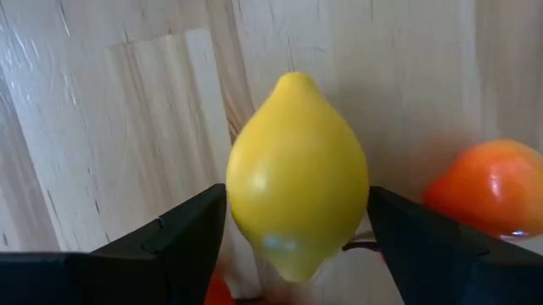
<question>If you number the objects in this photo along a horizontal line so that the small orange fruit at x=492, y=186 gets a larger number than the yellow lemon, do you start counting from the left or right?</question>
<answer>Left</answer>
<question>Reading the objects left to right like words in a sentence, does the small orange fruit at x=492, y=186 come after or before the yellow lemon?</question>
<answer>After</answer>
